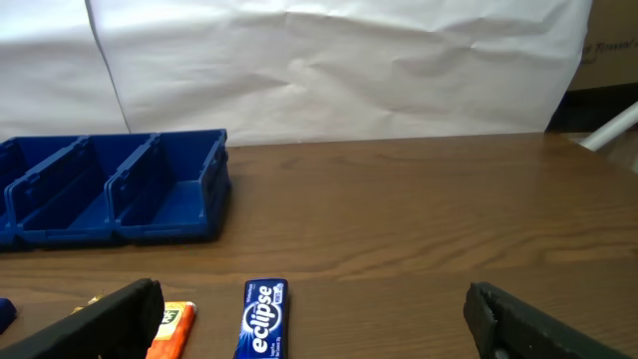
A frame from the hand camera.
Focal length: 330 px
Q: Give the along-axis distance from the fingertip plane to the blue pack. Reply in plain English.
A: I'd say 0.105 m.
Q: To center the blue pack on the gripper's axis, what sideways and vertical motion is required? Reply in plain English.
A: Jog 0.047 m to the left and 0.147 m down.
